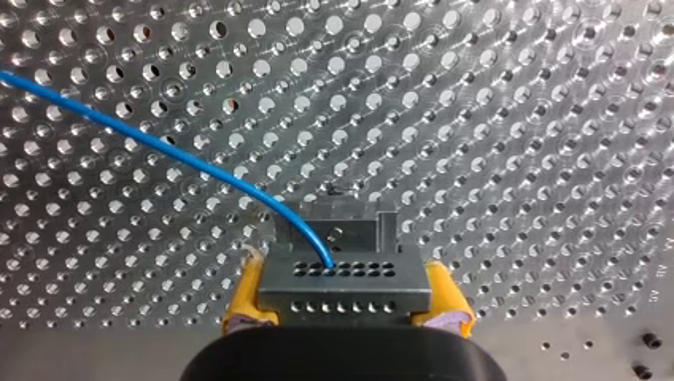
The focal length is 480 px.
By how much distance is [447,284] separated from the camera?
0.124 m

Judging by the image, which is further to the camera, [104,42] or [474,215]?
[474,215]

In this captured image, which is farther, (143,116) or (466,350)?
(143,116)

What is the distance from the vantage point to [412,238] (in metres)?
0.303

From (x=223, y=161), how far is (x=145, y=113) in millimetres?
49

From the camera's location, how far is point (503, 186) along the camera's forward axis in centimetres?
28.5

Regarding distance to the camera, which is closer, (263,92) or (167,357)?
(263,92)

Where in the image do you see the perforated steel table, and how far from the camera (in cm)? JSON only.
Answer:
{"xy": [515, 119], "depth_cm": 26.7}

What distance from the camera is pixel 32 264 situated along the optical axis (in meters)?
0.317

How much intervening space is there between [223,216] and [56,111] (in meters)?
0.110

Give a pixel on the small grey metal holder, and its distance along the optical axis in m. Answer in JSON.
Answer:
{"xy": [350, 230], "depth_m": 0.149}

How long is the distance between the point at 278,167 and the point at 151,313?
0.472ft

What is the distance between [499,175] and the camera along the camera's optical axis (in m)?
0.282

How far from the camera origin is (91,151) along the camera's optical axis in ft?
0.921

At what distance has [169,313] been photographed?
0.333 metres

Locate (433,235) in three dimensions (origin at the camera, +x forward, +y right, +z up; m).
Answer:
(0.301, 0.059, -0.020)

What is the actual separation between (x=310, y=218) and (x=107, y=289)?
237 millimetres

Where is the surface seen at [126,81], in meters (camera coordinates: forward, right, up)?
(0.262, -0.116, 0.067)

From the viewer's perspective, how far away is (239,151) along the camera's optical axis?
27.9 cm
